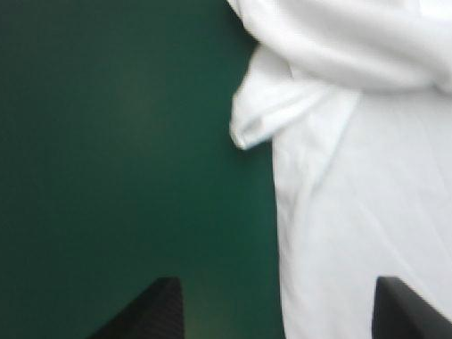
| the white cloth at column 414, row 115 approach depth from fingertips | 217 mm. |
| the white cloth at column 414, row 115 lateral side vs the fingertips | Right. |
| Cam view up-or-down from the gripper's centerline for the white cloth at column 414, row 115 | Up. |
